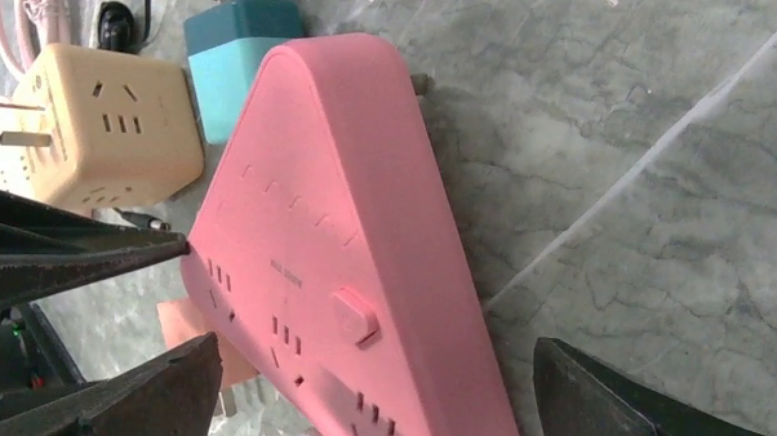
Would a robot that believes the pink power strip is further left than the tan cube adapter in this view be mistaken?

yes

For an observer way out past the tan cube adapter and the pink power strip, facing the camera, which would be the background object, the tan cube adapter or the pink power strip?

the pink power strip

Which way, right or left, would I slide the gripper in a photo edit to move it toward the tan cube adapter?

left

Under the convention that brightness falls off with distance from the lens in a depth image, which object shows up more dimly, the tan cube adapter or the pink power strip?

the tan cube adapter

